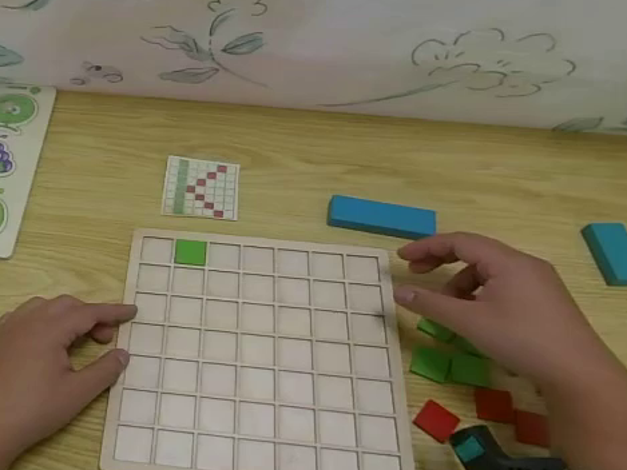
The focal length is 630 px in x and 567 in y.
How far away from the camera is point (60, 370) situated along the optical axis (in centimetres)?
41.0

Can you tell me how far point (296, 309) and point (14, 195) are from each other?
0.28m

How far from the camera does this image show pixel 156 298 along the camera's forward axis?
515 mm

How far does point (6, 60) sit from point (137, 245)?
0.798 feet

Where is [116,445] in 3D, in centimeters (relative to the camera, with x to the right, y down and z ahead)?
(-14.1, 17.3, 45.1)

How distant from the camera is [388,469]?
495 mm

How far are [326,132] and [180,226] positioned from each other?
19.6cm

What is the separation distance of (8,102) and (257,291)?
32.9 centimetres

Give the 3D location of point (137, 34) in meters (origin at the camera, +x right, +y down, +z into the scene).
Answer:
(-0.149, -0.196, 0.525)

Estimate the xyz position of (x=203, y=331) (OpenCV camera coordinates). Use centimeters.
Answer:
(-8.7, 8.8, 51.3)

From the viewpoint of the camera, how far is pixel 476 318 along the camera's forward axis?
1.569 feet

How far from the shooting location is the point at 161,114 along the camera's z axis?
24.26 inches

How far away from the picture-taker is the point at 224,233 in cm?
56.5

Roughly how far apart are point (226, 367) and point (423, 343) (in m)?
0.16

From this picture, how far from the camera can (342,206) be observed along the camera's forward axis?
1.999 ft

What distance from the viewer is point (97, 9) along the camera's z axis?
0.49m

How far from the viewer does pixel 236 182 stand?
0.60m

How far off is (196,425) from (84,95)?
37.1 centimetres
